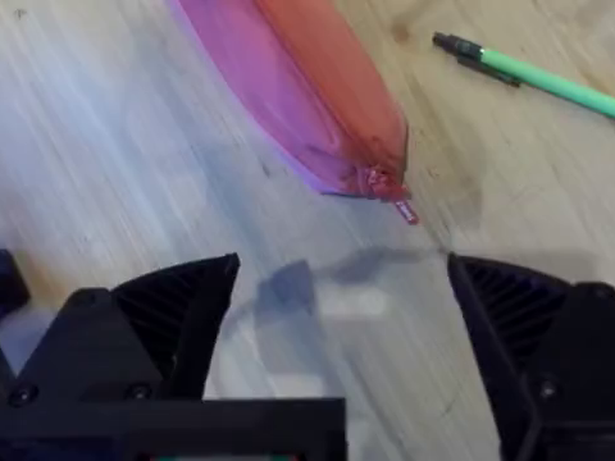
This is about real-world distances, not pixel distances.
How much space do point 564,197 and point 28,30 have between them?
398 mm

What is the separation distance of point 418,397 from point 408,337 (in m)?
0.04

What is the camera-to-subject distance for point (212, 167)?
0.34 m

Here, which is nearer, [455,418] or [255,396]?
[455,418]

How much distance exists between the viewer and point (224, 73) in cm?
29.8

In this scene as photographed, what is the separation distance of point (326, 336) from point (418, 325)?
2.50 inches

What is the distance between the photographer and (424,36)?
308mm

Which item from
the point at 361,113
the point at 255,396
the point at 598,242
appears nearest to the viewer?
the point at 361,113

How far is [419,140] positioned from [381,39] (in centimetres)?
7.4

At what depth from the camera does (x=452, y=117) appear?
0.31m

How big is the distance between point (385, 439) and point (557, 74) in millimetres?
270

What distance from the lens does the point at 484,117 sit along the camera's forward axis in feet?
0.99

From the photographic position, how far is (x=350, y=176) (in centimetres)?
26.9

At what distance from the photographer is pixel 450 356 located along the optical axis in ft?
1.02

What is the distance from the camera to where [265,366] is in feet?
1.09

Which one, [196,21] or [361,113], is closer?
[361,113]

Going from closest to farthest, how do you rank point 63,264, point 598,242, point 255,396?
point 598,242, point 255,396, point 63,264

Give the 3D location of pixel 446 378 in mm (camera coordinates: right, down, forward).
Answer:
(94, 100, 311)

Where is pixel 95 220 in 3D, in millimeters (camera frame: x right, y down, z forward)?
(-153, -7, 352)

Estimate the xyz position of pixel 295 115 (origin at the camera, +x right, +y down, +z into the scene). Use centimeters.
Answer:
(-0.6, -6.2, 25.3)

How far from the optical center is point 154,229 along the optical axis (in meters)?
0.34

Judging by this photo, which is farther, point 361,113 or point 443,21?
point 443,21

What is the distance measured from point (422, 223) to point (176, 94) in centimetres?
19.6
